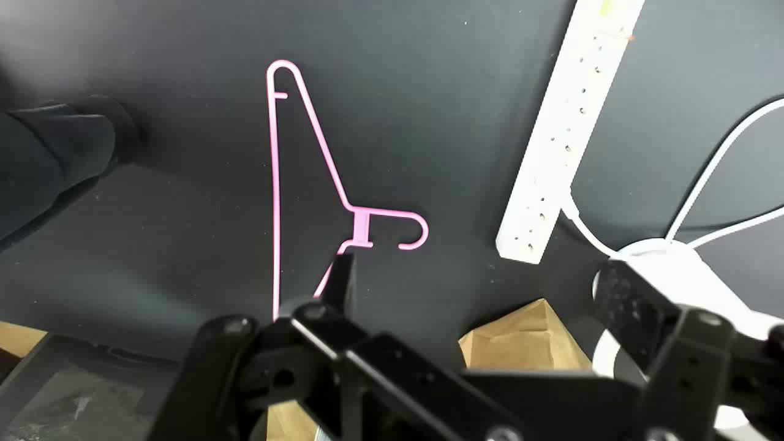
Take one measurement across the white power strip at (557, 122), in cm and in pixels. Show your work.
Physical size ≈ 6.0 cm
Endpoints: (537, 116), (591, 134)
Size in the image = √((591 − 537)² + (134 − 116)²) = 57 px
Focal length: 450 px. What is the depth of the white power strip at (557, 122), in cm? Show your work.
Depth = focal length × physical size / size in the image = 450 × 6.0 / 57 = 47.4 cm
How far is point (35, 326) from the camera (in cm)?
69.4
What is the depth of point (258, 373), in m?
0.109
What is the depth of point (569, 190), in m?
0.547
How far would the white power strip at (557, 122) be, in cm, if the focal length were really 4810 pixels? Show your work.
Depth = focal length × physical size / size in the image = 4810 × 6.0 / 57 = 506.3 cm
